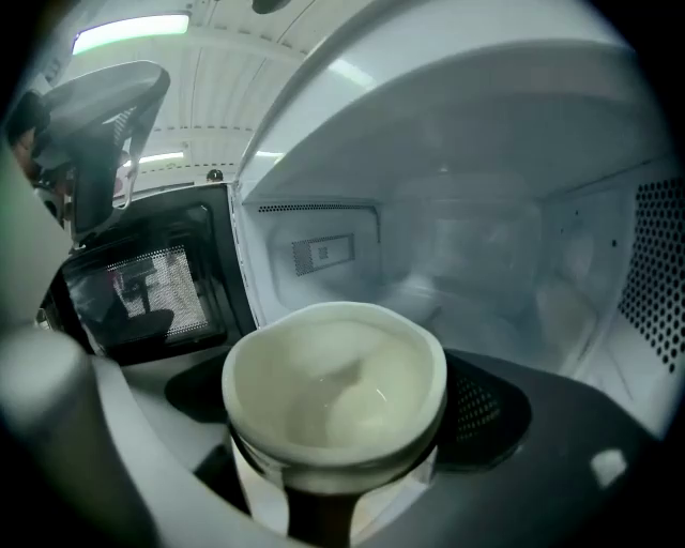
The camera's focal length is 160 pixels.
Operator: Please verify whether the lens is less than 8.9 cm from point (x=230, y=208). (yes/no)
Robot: no
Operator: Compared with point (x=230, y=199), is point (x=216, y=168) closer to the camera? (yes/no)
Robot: no
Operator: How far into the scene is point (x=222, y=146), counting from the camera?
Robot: 239.3 cm
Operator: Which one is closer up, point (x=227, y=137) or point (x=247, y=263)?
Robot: point (x=247, y=263)
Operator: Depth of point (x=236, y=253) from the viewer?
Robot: 17.9 cm
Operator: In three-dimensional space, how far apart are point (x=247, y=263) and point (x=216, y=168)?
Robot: 511.7 cm
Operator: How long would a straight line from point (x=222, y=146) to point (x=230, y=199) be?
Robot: 411.0 cm
